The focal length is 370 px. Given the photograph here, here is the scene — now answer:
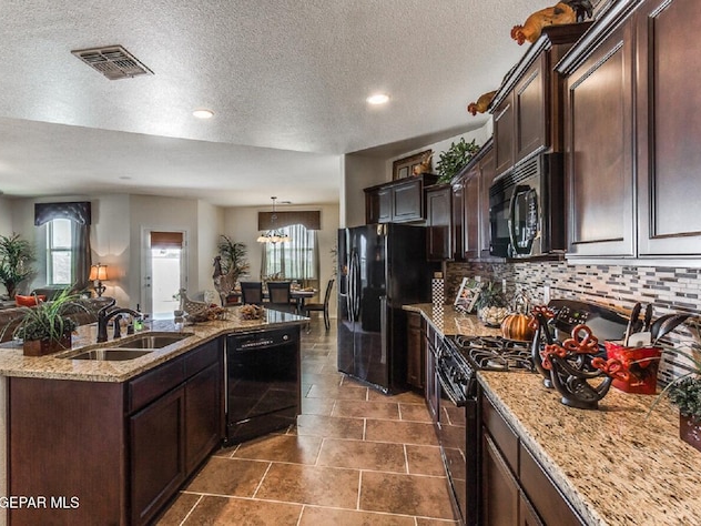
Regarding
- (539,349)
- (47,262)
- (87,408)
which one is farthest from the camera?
(47,262)

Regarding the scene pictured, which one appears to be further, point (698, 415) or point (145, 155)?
point (145, 155)

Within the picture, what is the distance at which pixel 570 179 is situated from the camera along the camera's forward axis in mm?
1428

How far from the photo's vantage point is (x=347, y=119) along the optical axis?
3.27 m

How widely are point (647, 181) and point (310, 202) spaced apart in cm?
758

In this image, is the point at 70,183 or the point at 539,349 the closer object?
the point at 539,349

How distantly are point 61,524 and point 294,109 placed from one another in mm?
2962

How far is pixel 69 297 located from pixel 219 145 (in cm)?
267

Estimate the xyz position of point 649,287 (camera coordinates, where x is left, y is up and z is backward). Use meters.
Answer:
(-1.21, -0.10, -1.49)

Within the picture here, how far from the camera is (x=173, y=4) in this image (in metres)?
1.74

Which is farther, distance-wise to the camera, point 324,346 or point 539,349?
point 324,346

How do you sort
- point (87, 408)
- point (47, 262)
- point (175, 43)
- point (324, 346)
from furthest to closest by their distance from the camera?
1. point (47, 262)
2. point (324, 346)
3. point (175, 43)
4. point (87, 408)

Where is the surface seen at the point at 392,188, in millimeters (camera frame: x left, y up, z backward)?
(-480, 864, -4240)

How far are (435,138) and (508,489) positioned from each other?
3.43m

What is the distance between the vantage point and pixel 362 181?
464 centimetres

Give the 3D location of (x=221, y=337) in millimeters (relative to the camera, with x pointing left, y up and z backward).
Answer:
(929, -538, -2636)

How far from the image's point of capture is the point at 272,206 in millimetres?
8807

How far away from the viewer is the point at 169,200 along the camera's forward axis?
768 cm

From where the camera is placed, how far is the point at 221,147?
4.32 meters

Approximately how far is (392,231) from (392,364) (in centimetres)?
135

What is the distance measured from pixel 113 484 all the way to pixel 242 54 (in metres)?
2.36

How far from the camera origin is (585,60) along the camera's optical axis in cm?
133

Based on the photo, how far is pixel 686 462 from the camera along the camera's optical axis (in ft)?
2.93
